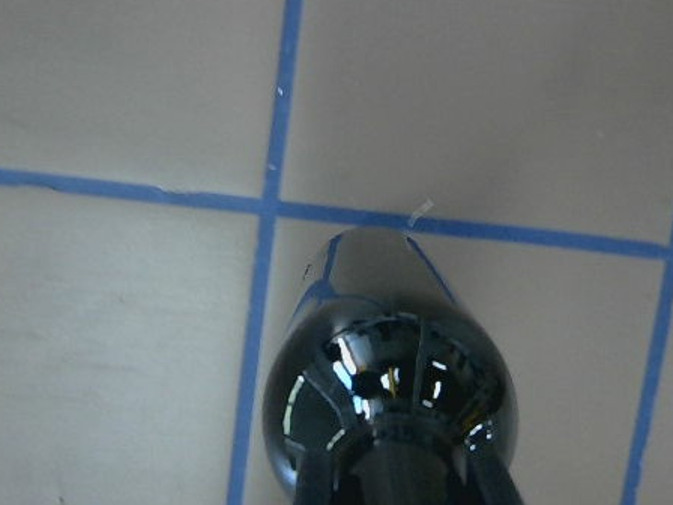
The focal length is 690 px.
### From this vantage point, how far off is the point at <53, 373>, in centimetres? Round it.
42 cm.

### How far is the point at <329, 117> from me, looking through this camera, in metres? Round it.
0.40 m.

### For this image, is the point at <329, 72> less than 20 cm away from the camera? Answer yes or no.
No.

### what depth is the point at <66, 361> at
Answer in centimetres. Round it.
42 cm.

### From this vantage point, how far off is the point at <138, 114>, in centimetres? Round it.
40 cm.

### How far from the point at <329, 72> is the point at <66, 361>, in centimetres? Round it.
23 cm.

